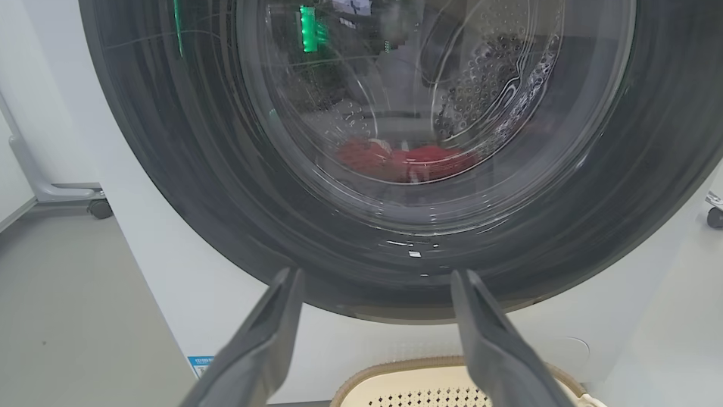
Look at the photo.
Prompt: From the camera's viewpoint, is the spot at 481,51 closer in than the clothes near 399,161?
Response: yes

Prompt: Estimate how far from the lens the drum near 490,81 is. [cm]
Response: 34.6 cm

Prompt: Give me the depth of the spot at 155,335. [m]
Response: 0.647 m

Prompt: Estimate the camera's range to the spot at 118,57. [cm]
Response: 24.7 cm

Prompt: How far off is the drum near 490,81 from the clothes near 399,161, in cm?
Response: 11.3 cm

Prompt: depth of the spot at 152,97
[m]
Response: 0.263 m

